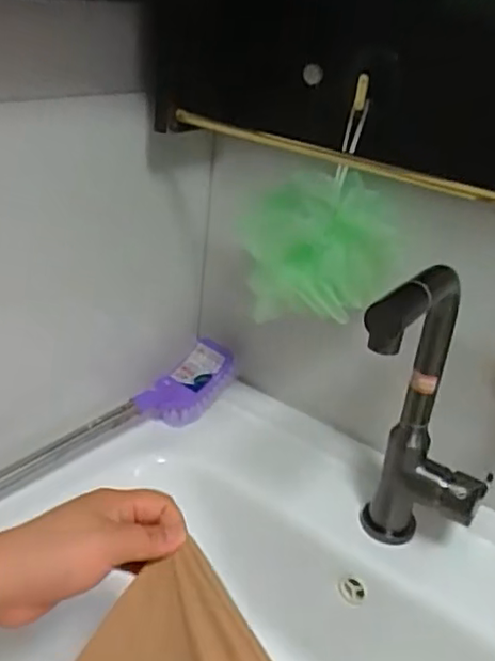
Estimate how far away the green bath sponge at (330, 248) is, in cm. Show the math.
Edge pixels: (245, 246), (396, 246)
Actual size ≈ 12.9 cm
Size in the image = 396 - 245 = 151 px
Focal length ≈ 670 px
Depth = focal length × actual size / size in the image = 670 × 12.9 / 151 = 57.2 cm
